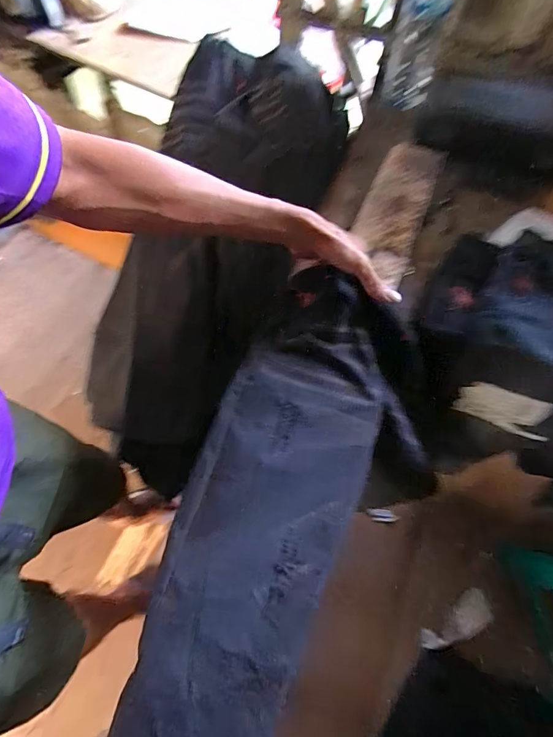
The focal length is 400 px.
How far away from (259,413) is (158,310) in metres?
0.519

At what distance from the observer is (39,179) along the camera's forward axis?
26.8 cm

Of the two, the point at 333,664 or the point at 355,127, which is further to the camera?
the point at 333,664

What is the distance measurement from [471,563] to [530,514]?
22.1cm

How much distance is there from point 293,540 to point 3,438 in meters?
0.366

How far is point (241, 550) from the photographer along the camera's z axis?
1.451 ft

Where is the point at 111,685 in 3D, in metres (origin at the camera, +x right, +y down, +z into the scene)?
(-0.472, 0.885, 1.266)

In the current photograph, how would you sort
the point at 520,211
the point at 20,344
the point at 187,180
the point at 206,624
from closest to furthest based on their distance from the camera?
the point at 187,180 < the point at 206,624 < the point at 520,211 < the point at 20,344

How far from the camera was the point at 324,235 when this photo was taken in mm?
443

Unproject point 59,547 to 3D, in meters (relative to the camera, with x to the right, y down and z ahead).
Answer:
(-0.662, 0.527, 1.295)

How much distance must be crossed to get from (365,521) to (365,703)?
0.431 metres

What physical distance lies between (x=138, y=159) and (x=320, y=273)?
454 millimetres

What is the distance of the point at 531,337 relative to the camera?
54.7 cm

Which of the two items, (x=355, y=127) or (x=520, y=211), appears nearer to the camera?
(x=520, y=211)

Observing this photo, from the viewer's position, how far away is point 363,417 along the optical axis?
1.640ft

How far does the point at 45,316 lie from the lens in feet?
5.341

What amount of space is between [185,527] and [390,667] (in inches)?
41.51

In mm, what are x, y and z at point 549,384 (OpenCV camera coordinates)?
(373, 17, 556)

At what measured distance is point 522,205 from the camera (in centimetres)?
70.1

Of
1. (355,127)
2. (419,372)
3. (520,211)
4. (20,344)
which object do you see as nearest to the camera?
(419,372)

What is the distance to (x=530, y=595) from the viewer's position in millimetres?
1202

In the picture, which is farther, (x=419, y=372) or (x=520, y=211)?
(x=520, y=211)

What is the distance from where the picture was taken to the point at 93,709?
48.31 inches
